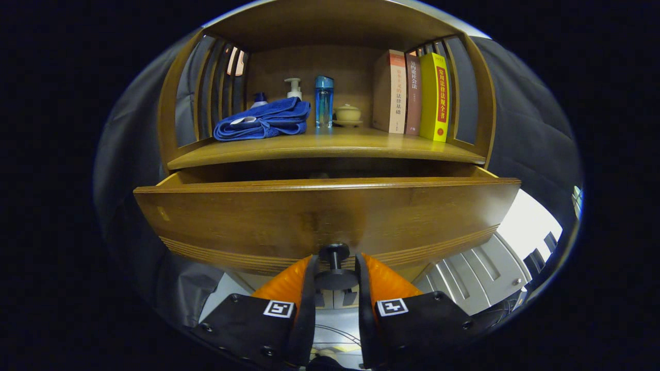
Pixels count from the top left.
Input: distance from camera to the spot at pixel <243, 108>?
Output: about 42 centimetres
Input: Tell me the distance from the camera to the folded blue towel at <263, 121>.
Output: about 25 centimetres
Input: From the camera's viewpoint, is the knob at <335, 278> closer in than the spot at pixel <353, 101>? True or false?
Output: true
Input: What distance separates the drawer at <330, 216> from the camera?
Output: about 12 centimetres
